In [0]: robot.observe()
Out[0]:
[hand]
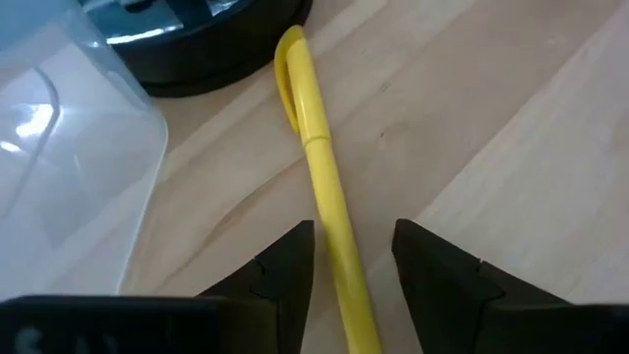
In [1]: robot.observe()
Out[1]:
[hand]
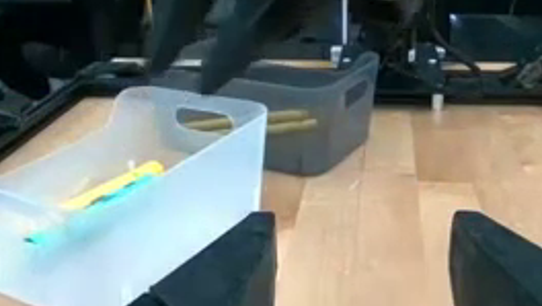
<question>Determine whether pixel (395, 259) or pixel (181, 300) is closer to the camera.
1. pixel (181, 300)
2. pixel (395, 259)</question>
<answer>1</answer>
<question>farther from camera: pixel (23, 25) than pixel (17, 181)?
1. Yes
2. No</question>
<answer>1</answer>
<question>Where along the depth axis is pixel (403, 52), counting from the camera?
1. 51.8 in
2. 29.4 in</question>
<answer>2</answer>
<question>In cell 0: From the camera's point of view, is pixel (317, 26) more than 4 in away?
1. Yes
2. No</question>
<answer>1</answer>
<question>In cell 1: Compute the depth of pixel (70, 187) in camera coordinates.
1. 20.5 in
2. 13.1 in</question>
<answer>1</answer>
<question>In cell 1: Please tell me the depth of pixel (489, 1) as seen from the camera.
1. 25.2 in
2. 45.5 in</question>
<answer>2</answer>
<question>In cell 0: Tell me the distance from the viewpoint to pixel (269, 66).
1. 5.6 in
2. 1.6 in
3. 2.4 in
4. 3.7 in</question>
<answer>1</answer>
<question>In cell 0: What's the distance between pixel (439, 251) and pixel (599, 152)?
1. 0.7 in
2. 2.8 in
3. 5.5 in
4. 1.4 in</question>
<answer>2</answer>
